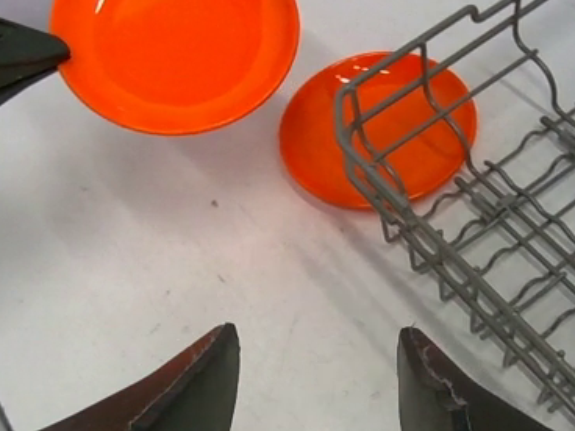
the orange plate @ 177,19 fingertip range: 316 millimetres
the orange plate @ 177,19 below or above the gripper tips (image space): above
